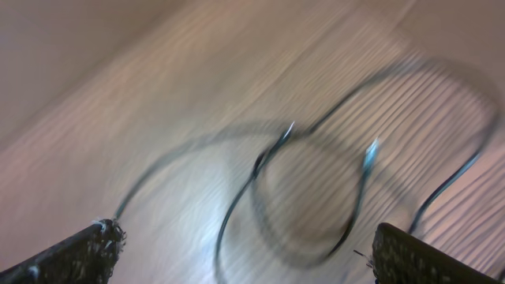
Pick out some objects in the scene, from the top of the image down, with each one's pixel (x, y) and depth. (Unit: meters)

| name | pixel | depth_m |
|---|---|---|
| black cable | [400, 69] | 0.296 |
| black cable | [298, 260] | 0.261 |

